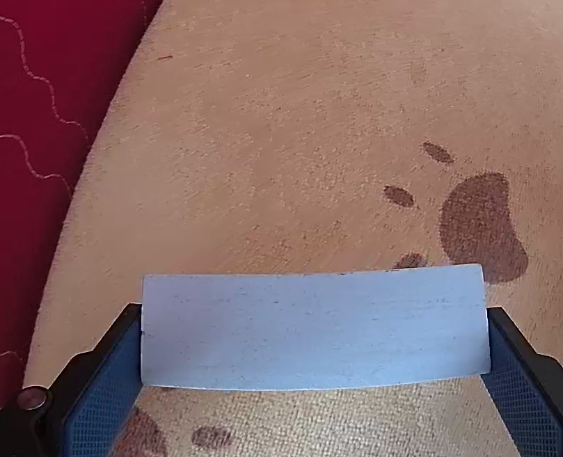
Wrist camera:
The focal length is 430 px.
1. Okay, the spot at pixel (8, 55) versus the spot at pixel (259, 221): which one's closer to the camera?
The spot at pixel (8, 55)
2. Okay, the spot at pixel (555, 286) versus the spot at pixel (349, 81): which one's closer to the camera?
The spot at pixel (555, 286)
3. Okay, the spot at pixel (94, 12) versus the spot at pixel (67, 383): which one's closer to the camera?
The spot at pixel (67, 383)
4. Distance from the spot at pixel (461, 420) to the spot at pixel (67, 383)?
12.3 cm
